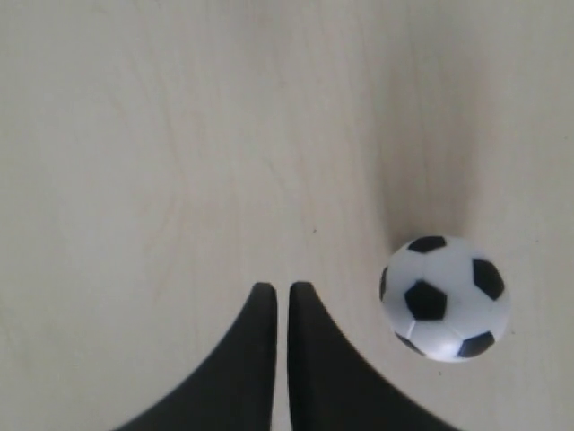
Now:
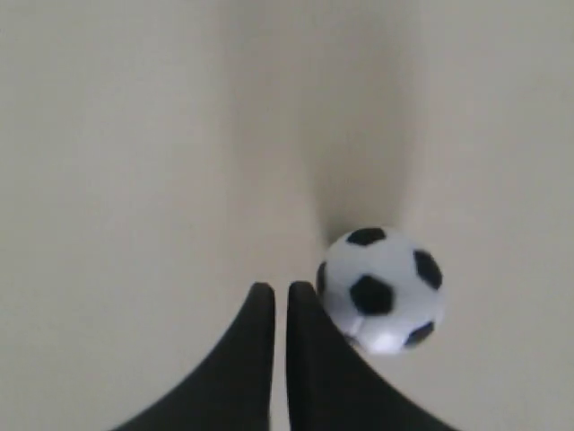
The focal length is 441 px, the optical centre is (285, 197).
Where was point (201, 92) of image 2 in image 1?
[364, 113]
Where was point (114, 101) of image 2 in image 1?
[288, 123]
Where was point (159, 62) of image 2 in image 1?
[328, 88]
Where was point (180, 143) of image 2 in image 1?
[342, 159]
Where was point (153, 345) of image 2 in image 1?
hidden
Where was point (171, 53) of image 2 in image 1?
[340, 80]
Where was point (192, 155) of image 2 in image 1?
[352, 170]
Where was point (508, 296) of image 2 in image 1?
out of view
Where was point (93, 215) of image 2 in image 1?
[264, 222]
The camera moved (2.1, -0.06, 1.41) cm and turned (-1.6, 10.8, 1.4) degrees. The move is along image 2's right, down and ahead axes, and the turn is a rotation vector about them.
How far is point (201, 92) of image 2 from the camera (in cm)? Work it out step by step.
Match in image 1: (364, 113)
Lens distortion: small
Corrected for the turn = (364, 113) rotated by (1.6, -10.8, -1.4) degrees = (278, 101)
Disparity in x = 278 − 201 = 77 px
Pixels from centre = 278 − 285 = -7 px
Depth = (focal length × move right − pixels from centre × move ahead) / disparity = (441 × 2.1 − (-7) × 1.41) / 77 = (926.1 − (-9.87)) / 77 = 935.97 / 77 = 12.2 cm
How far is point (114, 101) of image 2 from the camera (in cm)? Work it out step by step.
Match in image 1: (288, 123)
Lens distortion: small
Corrected for the turn = (288, 123) rotated by (1.6, -10.8, -1.4) degrees = (202, 110)
Disparity in x = 202 − 114 = 88 px
Pixels from centre = 202 − 285 = -83 px
Depth = (focal length × move right − pixels from centre × move ahead) / disparity = (441 × 2.1 − (-83) × 1.41) / 88 = (926.1 − (-117.03)) / 88 = 1043.13 / 88 = 11.9 cm
